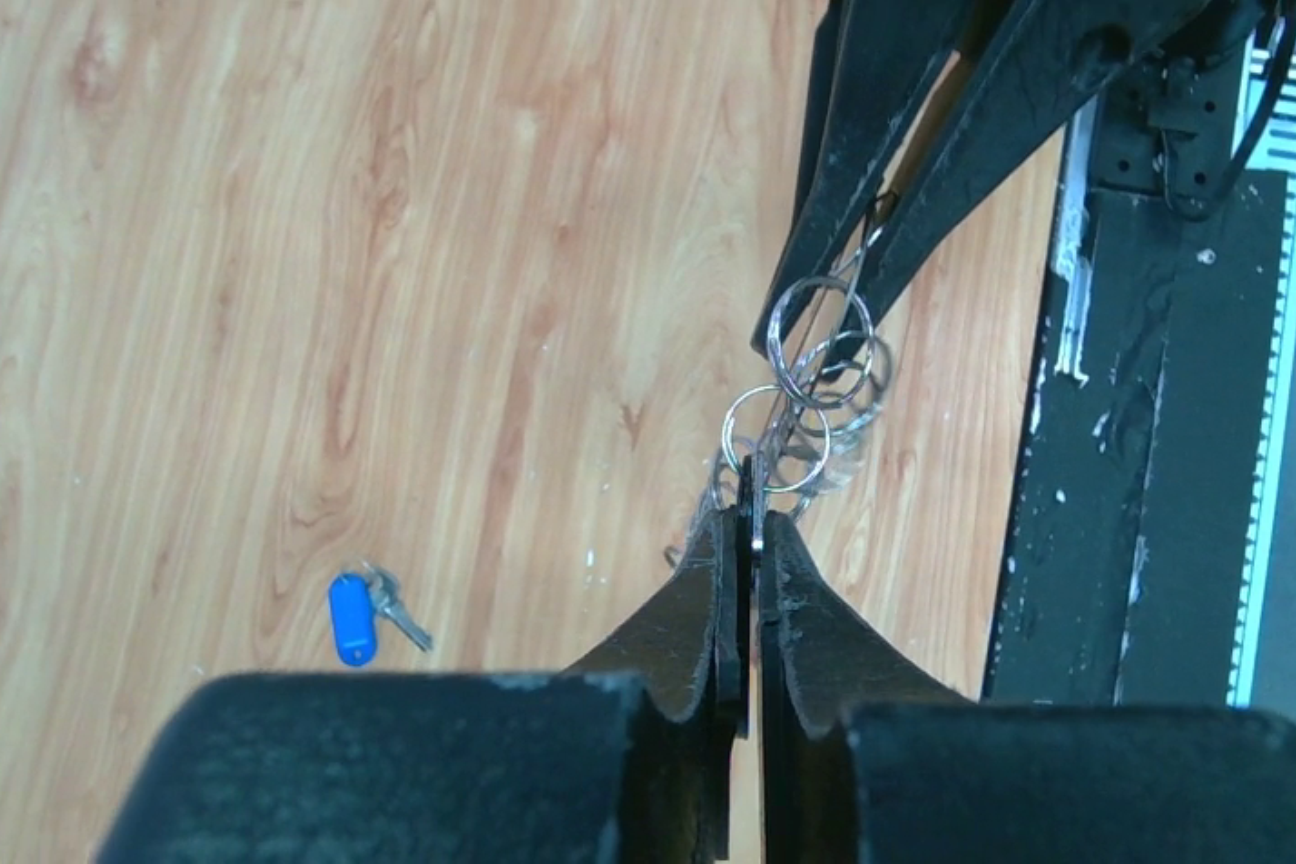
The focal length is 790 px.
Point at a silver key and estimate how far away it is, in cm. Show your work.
Position in the image: (382, 581)
Edges: (368, 567), (415, 645)
Apparent span = sqrt((415 - 368)^2 + (645 - 567)^2) = 91 px
True span: about 4.9 cm
Distance = focal length * true span / apparent span = 790 * 4.9 / 91 = 42.5 cm
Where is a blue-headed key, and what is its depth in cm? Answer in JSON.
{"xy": [354, 636], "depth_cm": 40.8}
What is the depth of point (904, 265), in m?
0.147
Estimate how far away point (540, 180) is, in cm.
43.4
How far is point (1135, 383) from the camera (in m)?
0.409
